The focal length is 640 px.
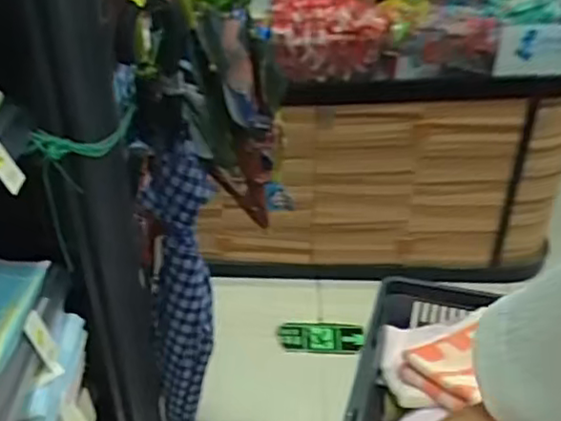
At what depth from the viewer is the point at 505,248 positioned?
2.514 m

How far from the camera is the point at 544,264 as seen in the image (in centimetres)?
254.5

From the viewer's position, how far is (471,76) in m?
2.015

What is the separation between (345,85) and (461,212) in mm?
669

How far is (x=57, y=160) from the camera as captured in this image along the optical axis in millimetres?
759

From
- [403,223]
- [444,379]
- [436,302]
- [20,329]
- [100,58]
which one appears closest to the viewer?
[20,329]

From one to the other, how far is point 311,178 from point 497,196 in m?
0.620

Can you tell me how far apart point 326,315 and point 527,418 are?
2037mm

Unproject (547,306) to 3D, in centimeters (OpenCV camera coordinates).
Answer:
(14.4, 5.4, 38.8)

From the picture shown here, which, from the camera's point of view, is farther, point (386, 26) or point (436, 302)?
point (386, 26)

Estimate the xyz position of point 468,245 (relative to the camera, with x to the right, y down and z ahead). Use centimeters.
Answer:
(66.7, 13.4, 250.9)

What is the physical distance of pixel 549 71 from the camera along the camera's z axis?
1.990 m

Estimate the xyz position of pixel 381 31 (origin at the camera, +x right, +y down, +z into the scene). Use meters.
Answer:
(0.289, -0.537, 2.066)

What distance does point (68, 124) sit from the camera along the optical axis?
75.8 cm

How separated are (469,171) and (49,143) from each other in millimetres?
1784

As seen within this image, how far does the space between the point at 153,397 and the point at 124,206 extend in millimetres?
403

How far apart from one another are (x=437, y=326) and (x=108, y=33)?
77.5cm

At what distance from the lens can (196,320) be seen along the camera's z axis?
1112 millimetres

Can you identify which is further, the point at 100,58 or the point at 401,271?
the point at 401,271

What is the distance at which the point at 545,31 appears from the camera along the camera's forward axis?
1900mm

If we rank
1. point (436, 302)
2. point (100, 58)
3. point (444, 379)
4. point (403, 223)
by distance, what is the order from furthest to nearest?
point (403, 223) > point (436, 302) > point (444, 379) > point (100, 58)

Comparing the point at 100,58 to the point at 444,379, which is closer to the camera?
the point at 100,58

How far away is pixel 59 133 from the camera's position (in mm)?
757
